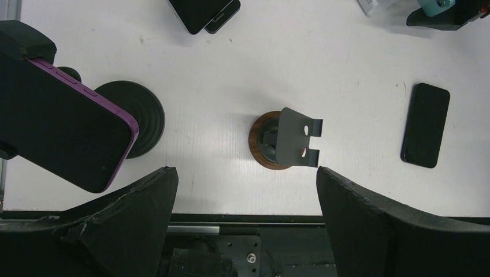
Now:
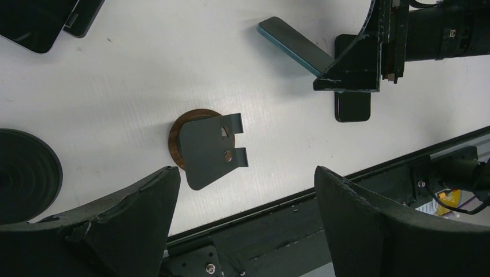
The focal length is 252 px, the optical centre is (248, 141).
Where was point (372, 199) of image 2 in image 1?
on the gripper
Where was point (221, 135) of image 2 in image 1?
[303, 132]
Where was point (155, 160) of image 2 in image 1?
[236, 143]
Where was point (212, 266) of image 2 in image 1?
[253, 256]
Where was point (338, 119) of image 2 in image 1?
[403, 157]
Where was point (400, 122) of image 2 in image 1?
[467, 181]
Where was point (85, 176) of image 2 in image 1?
[179, 138]
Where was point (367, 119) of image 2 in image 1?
[433, 166]
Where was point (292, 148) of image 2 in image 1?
[353, 172]
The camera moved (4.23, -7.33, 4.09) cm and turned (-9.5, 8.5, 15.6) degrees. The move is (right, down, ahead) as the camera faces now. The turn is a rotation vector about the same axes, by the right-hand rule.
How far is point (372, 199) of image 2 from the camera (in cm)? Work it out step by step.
Match in image 1: it moves with the camera, so can't triangulate
Depth by eye: about 9.2 cm
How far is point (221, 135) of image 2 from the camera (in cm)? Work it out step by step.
Match in image 1: (303, 132)
Lens distortion: small
Corrected for the turn = (303, 132) rotated by (9.5, -8.5, -15.6) degrees = (256, 81)
Shift in y = 81 - 135 = -54 px
Pixels from centre = 81 - 141 = -60 px
Depth = (focal length * move down - pixels from centre * move ahead) / shift = (252 * (-7.33) - (-60) * 4.09) / (-54) = (-1847.16 - (-245.4)) / (-54) = -1601.76 / (-54) = 29.7 cm
